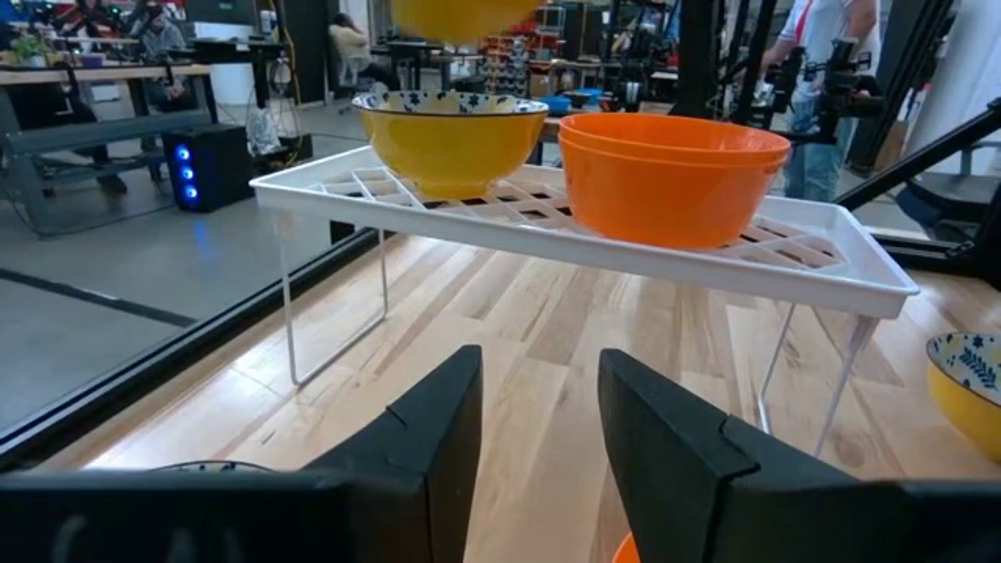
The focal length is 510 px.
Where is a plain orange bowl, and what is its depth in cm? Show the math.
Location: (668, 204)
Edges: (567, 185), (756, 208)
Apparent size = √((756 − 567)² + (208 − 185)²) = 190 px
True size ≈ 9.8 cm
Depth = focal length × true size / apparent size = 510 × 9.8 / 190 = 26.3 cm
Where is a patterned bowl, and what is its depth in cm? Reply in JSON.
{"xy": [964, 352], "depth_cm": 38.2}
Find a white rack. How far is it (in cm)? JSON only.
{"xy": [801, 240], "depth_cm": 29.1}
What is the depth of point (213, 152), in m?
3.09
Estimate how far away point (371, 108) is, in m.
0.29
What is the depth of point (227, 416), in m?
0.34
